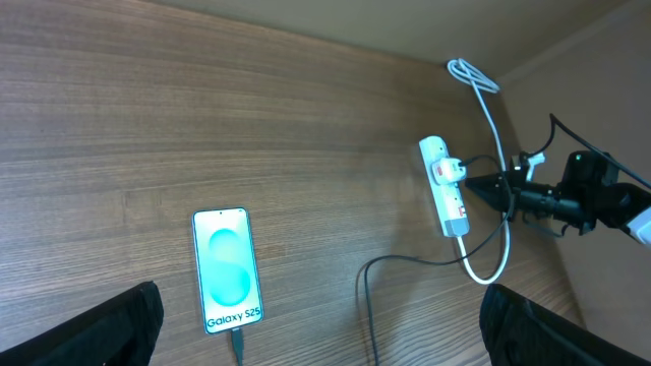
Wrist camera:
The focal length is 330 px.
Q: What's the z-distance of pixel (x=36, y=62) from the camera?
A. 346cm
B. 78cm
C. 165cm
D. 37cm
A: D
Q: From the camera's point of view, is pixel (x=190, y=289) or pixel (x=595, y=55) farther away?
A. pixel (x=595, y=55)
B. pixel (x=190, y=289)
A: A
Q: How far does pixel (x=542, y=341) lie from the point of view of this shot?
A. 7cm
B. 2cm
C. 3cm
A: A
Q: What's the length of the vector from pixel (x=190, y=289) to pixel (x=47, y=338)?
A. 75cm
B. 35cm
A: B
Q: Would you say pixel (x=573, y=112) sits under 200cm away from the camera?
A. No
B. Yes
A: B
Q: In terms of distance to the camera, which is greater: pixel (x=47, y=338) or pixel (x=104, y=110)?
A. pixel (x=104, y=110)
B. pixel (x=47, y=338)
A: A
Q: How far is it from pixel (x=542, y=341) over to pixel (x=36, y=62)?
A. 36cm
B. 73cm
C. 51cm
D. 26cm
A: C
